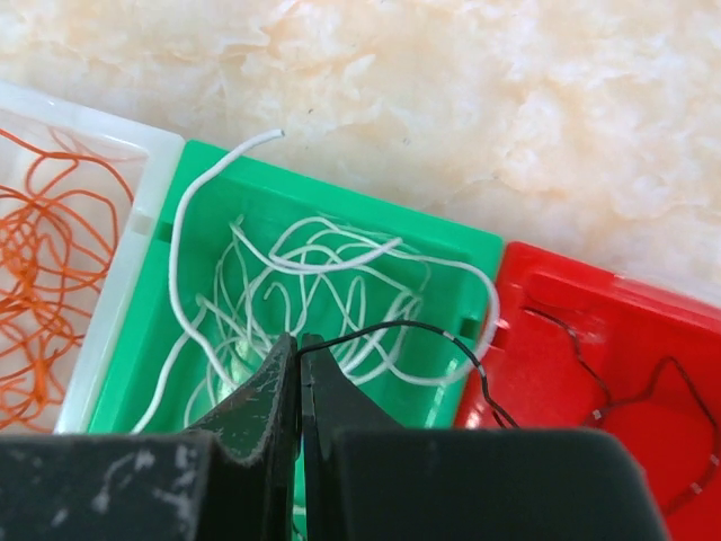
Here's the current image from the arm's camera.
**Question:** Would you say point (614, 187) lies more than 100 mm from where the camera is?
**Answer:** yes

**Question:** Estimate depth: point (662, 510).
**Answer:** 209 mm

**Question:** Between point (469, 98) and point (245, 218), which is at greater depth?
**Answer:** point (469, 98)

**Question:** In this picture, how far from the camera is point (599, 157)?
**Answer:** 267 mm

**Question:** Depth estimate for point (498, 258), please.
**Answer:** 178 mm

